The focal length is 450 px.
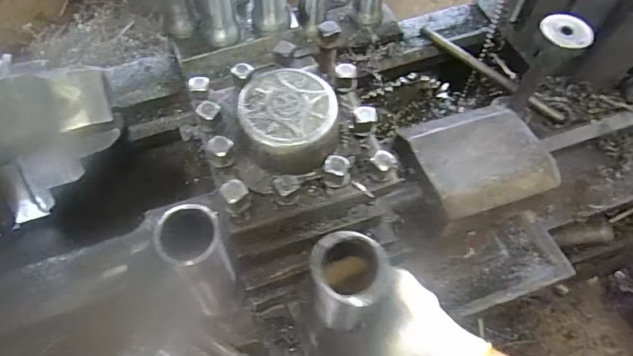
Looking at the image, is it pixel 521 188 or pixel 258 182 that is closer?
pixel 258 182

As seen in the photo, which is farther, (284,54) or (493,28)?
(493,28)

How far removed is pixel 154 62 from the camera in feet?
2.17

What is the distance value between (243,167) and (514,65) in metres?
0.53

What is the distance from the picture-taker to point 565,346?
4.445ft

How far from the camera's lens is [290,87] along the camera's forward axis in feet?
1.25

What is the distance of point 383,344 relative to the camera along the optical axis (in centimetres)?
37.9

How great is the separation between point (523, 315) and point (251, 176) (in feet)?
4.10

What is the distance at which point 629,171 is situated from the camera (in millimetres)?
726

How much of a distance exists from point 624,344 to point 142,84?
1.45 meters

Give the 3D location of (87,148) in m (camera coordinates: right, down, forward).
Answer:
(-0.247, -0.032, 0.459)

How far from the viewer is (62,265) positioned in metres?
0.55

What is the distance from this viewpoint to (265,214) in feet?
1.23

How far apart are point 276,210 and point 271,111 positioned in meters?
0.08

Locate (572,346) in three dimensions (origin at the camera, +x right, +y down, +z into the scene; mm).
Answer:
(697, 460, 1355)

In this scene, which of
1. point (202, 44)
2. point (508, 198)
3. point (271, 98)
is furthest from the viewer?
point (202, 44)

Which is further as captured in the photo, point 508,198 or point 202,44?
point 202,44

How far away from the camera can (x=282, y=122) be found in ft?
1.20

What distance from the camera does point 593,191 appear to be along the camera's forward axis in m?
0.72

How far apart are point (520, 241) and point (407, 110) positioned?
0.958 ft

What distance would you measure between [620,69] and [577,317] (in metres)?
0.96

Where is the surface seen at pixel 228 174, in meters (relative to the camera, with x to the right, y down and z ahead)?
(-0.078, -0.004, 0.382)

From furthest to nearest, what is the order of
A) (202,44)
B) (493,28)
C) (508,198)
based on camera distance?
(493,28) > (202,44) > (508,198)
